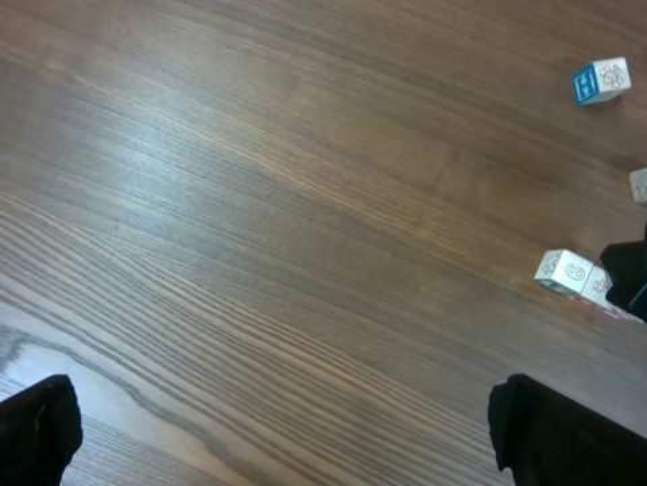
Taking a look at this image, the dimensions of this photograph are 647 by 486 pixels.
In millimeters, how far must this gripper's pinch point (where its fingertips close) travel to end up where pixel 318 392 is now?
324

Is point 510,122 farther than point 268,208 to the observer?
Yes

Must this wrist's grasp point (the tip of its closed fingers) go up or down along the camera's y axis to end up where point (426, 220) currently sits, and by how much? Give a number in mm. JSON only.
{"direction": "up", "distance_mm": 55}

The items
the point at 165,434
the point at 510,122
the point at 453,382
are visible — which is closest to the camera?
the point at 165,434

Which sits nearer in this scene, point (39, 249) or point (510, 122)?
point (39, 249)

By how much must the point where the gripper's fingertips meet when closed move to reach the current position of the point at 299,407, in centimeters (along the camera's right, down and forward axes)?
(-1.4, 11.6, 30.5)

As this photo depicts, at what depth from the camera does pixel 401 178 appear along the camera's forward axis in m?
0.428

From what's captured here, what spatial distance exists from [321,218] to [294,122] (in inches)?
3.82

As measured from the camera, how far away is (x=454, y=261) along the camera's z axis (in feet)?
1.393

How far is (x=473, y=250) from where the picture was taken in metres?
0.427

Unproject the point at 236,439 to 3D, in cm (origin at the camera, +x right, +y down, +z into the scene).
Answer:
(-8.0, 17.9, 39.2)

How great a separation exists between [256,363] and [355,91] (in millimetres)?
278

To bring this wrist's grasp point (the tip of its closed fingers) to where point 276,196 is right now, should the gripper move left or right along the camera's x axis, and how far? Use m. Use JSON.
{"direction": "left", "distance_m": 0.037}

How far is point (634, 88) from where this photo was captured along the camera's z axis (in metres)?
0.456

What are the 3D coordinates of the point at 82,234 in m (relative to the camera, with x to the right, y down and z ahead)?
(-0.227, -0.008, 0.396)

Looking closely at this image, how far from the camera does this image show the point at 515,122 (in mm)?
442

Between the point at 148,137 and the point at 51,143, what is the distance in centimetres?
9.4

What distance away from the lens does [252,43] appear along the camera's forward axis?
1.402 ft

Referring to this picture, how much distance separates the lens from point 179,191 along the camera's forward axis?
0.408 metres

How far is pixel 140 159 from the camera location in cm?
40.7

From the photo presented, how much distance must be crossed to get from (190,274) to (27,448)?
33.4cm

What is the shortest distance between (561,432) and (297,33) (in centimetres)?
43.3

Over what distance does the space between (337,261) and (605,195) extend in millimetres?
270

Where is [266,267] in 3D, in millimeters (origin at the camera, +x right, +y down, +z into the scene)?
(-54, 23, 408)

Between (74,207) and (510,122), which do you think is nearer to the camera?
(74,207)

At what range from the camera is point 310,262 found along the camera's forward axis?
16.25 inches

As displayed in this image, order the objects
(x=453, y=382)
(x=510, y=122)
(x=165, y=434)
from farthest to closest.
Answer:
(x=510, y=122)
(x=453, y=382)
(x=165, y=434)
